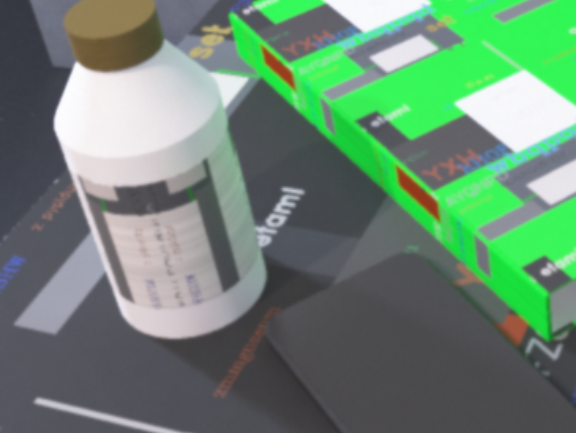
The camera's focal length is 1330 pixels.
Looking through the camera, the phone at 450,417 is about 437 millimeters away.
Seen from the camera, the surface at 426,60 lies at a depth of 573 millimeters.
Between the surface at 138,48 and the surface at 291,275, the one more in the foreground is the surface at 138,48.
